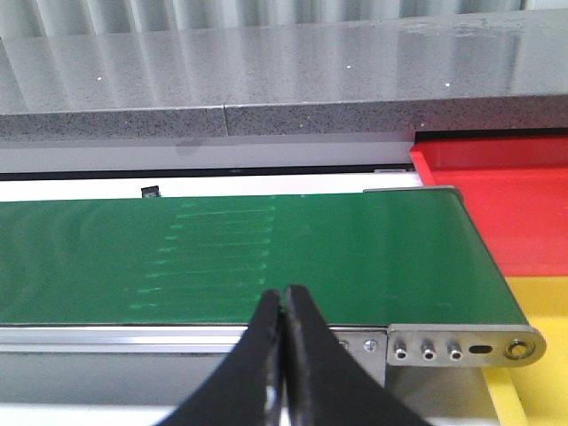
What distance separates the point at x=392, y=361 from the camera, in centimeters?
24 cm

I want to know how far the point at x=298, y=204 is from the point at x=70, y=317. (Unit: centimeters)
18 cm

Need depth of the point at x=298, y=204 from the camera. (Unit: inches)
14 in

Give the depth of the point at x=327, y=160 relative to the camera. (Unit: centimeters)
56 cm

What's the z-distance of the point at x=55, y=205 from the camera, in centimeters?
38 cm

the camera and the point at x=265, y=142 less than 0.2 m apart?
no

